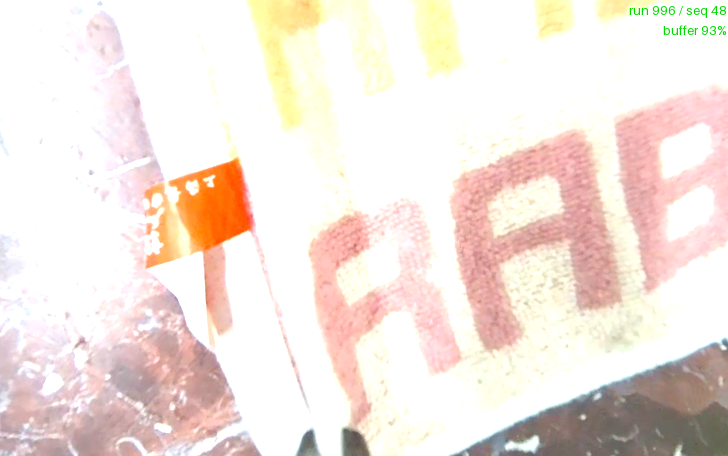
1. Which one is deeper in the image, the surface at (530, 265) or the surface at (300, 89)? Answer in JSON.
{"value": "surface at (530, 265)"}
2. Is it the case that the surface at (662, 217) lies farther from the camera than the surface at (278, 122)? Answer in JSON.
{"value": true}
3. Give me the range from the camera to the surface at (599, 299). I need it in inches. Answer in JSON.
{"value_in": 5.1}
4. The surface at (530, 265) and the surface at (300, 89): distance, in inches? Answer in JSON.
{"value_in": 2.7}
